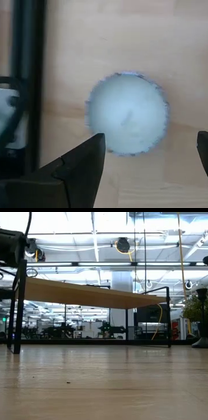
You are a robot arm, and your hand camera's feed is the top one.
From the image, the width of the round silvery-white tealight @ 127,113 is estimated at 5.9 cm.
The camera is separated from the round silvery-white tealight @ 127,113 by 13.3 cm.
